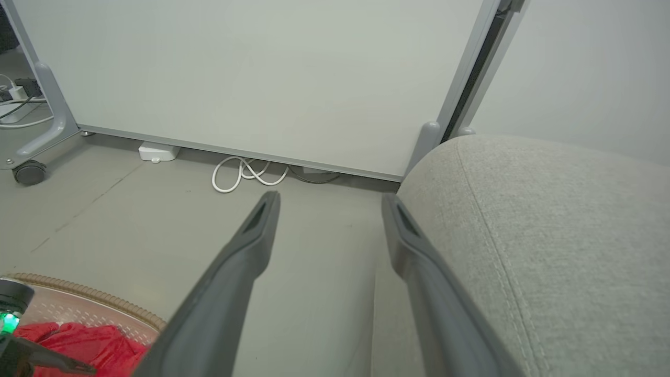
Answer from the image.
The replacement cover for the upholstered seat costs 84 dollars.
### quick q: the small white box at pixel x=157, y=152 farther from cam than the pale grey wheeled partition panel at pixel x=251, y=74? Reply YES or NO.
YES

### Compute the depth of the spot at pixel x=526, y=348 in camera coordinates.
12.7 cm

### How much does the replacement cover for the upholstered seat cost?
84 dollars

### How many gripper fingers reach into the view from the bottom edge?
Two

### how far is the small white box at pixel x=157, y=152 from the spot at pixel x=519, y=198 in real life
83.2 cm

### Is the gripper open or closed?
Open

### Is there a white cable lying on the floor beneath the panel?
Yes, a looped white cable lies on the floor by the panel's lower edge.

